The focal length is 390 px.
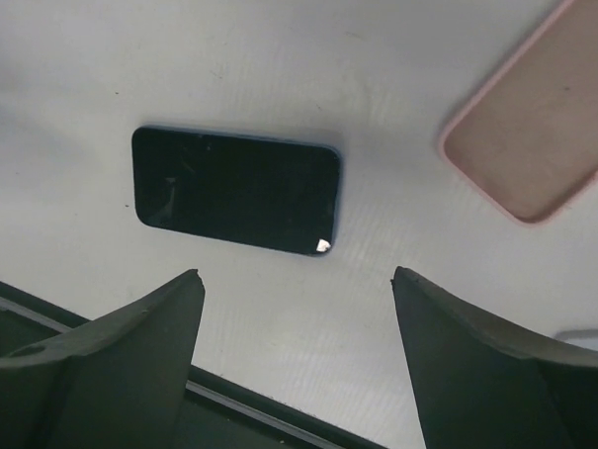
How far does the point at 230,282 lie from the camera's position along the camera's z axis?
0.28 m

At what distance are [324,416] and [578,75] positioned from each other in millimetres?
276

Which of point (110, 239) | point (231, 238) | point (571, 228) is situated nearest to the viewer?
point (571, 228)

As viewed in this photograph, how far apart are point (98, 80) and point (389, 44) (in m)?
0.19

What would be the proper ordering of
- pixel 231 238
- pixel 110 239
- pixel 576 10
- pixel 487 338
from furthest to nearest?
pixel 110 239 > pixel 231 238 > pixel 576 10 > pixel 487 338

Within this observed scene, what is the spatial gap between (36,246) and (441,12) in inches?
13.68

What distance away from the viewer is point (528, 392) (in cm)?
6.0

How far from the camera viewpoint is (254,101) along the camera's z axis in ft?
0.78

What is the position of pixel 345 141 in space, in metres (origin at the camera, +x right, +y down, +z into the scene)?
(0.028, -0.049, 0.231)

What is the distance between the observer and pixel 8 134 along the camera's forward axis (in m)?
0.30

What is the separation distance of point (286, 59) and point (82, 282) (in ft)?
0.81

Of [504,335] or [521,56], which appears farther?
[521,56]

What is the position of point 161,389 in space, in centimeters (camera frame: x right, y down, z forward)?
(-3.7, 4.4, 10.3)

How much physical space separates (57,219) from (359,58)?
0.26 meters

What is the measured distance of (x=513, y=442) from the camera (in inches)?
2.66

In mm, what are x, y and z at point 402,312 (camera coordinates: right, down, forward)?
(36, 31, 134)

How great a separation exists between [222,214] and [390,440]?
211 mm

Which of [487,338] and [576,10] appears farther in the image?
[576,10]

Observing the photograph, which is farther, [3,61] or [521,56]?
[3,61]

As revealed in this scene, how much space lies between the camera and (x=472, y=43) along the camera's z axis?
0.20m

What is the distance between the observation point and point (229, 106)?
9.57 inches

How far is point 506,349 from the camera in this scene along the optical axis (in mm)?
72

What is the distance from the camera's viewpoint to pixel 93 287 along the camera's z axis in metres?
0.32
